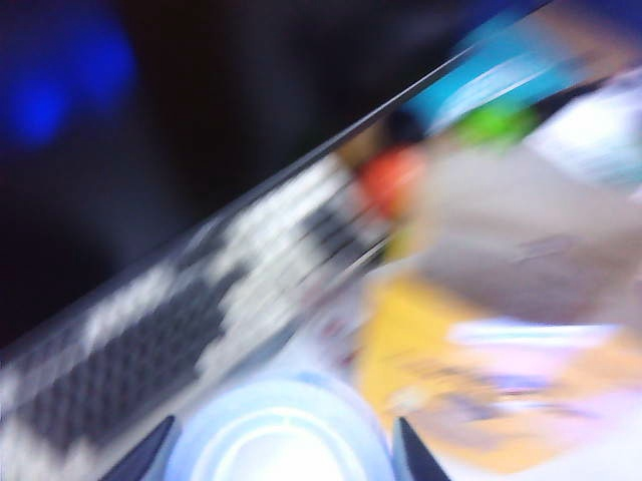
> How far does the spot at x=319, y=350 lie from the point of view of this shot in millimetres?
482 mm
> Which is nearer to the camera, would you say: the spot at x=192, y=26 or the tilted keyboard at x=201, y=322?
the spot at x=192, y=26
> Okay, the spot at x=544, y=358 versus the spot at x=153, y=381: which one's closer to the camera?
the spot at x=544, y=358
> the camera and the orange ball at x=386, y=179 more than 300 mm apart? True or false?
true
